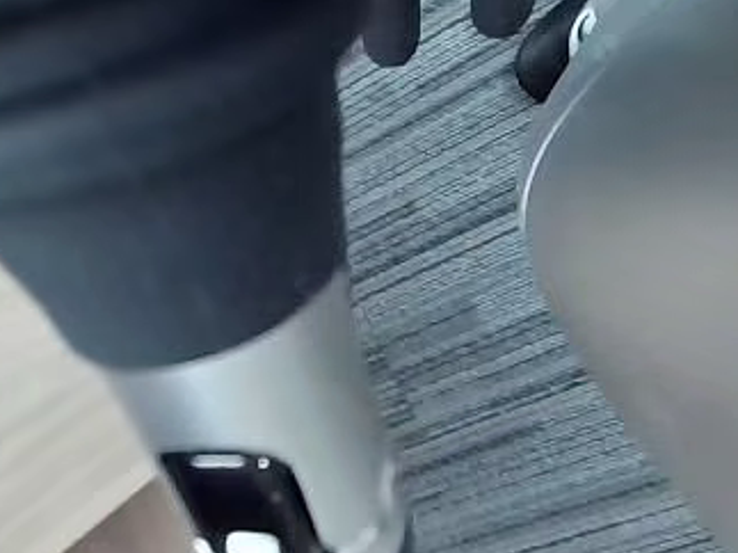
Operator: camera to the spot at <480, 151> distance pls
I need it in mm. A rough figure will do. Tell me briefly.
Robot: The spot at <480, 151> sits 592 millimetres from the camera.
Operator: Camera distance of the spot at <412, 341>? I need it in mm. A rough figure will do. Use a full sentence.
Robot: The distance from the camera to the spot at <412, 341> is 630 millimetres.
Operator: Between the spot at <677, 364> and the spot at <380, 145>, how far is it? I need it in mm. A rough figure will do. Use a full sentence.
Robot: The vector from the spot at <380, 145> to the spot at <677, 364> has a length of 482 millimetres.
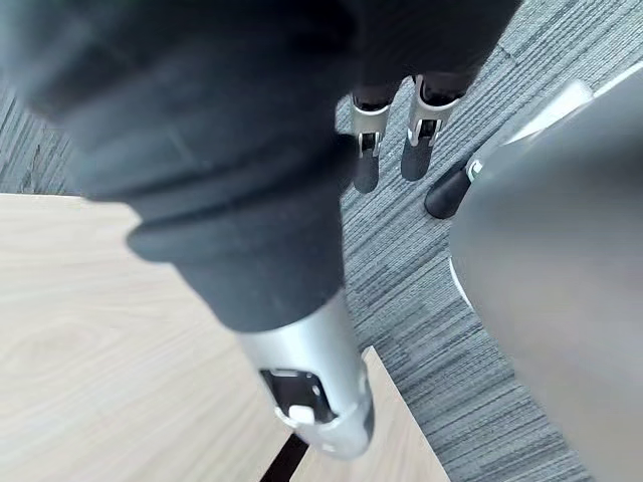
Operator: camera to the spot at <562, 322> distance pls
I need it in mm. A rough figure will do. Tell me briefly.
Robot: The spot at <562, 322> sits 116 millimetres from the camera.
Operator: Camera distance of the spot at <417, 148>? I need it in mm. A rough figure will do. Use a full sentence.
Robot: The distance from the camera to the spot at <417, 148> is 190 millimetres.
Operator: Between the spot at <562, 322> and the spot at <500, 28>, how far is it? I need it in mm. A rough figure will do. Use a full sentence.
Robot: The vector from the spot at <500, 28> to the spot at <562, 322> has a length of 106 millimetres.
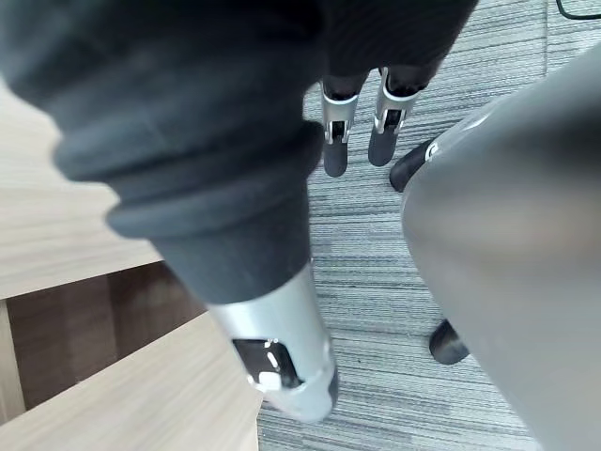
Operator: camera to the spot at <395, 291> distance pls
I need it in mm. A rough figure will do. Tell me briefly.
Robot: The spot at <395, 291> sits 576 millimetres from the camera.
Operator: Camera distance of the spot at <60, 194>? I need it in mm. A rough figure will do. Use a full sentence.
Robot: The distance from the camera to the spot at <60, 194> is 286 millimetres.
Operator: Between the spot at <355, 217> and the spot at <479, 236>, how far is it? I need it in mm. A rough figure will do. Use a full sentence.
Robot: The vector from the spot at <479, 236> to the spot at <355, 217> has a length of 458 millimetres.
